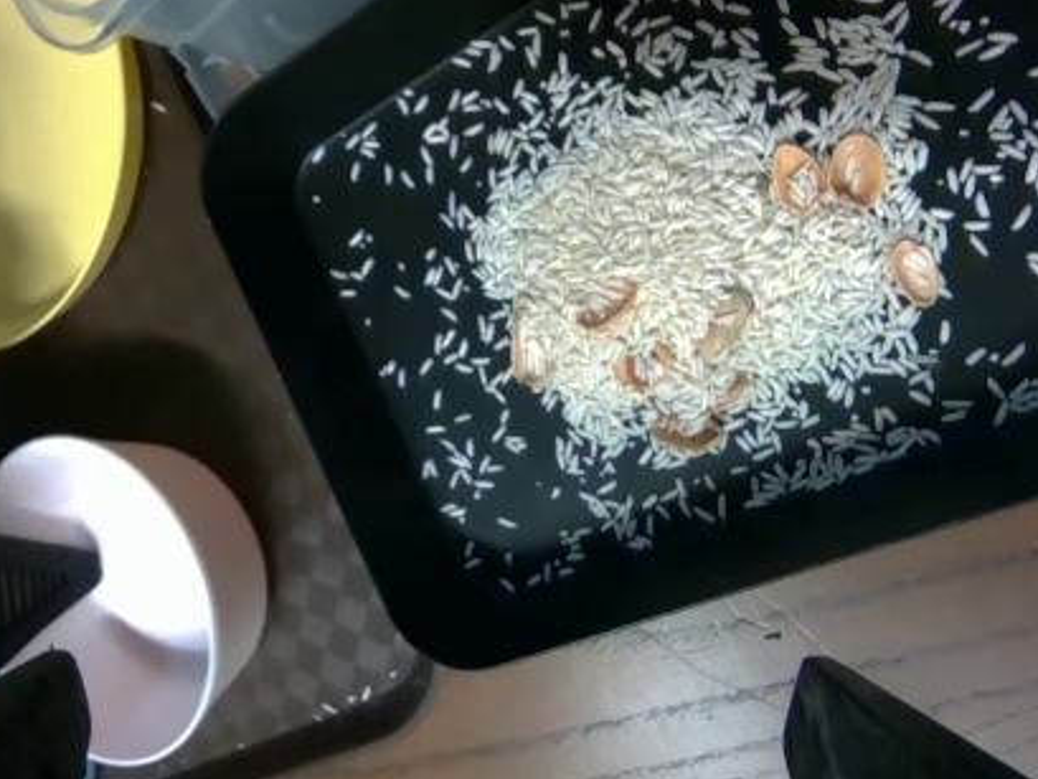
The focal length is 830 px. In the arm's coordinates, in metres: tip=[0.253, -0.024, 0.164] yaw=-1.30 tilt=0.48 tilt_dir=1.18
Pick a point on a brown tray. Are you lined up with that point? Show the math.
Brown tray: pixel (148, 369)
Going straight down, the gripper lands at: (643, 464)
Error right in the picture ≈ -0.191 m
Error up in the picture ≈ 0.024 m
Picture right, in the arm's axes = (cos(yaw), sin(yaw)) = (cos(-1.30), sin(-1.30)) = (0.267, -0.964)
Picture up, in the arm's axes = (-sin(yaw), cos(yaw)) = (0.964, 0.267)
Move = error right × picture right + error up × picture up = -0.191 × (0.267, -0.964) + 0.024 × (0.964, 0.267) = (-0.028, 0.191) m
New position = tip + move = (0.253, -0.024) + (-0.028, 0.191) = (0.225, 0.167) m
Distance to move = √((-0.028)² + 0.191²) = 0.193 m
Lined up (within 0.02 m)? 0.193 ≥ 0.02, so no
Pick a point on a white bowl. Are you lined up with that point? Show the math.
White bowl: pixel (148, 668)
Going straight down, the gripper lands at: (643, 464)
Error right in the picture ≈ -0.190 m
Error up in the picture ≈ -0.097 m
Picture right, in the arm's axes = (cos(yaw), sin(yaw)) = (cos(-1.30), sin(-1.30)) = (0.267, -0.964)
Picture up, in the arm's axes = (-sin(yaw), cos(yaw)) = (0.964, 0.267)
Move = error right × picture right + error up × picture up = -0.190 × (0.267, -0.964) + (-0.097) × (0.964, 0.267) = (-0.144, 0.157) m
New position = tip + move = (0.253, -0.024) + (-0.144, 0.157) = (0.109, 0.133) m
Distance to move = √((-0.144)² + 0.157²) = 0.213 m
Lined up (within 0.02 m)? 0.213 ≥ 0.02, so no
